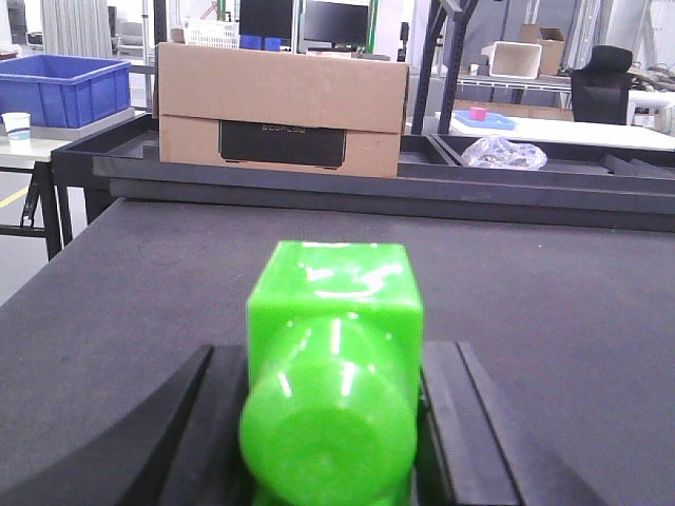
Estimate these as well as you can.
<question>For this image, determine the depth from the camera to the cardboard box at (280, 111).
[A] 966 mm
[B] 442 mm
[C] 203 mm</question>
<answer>A</answer>
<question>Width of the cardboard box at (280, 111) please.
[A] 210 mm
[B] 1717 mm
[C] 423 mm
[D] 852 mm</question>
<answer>A</answer>
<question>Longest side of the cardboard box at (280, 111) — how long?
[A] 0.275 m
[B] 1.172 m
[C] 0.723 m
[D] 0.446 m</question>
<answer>D</answer>
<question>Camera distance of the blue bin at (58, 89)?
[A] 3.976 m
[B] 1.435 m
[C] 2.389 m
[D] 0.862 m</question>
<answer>B</answer>
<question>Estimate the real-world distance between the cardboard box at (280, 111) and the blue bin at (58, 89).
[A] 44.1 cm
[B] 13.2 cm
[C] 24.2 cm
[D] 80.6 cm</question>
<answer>D</answer>
